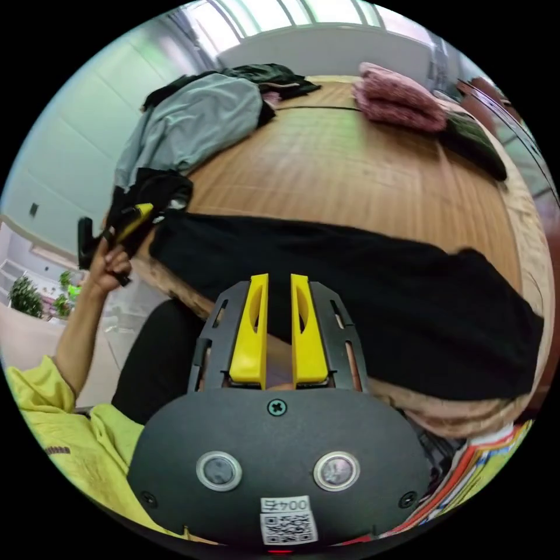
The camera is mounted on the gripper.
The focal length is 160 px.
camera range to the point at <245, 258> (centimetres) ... 29.6
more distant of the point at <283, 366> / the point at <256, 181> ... point at <256, 181>
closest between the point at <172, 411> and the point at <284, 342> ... point at <172, 411>
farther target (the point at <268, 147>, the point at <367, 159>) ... point at <268, 147>
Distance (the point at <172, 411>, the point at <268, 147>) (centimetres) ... 61.3
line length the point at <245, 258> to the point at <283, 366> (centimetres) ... 20.5
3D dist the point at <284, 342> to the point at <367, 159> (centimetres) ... 46.8
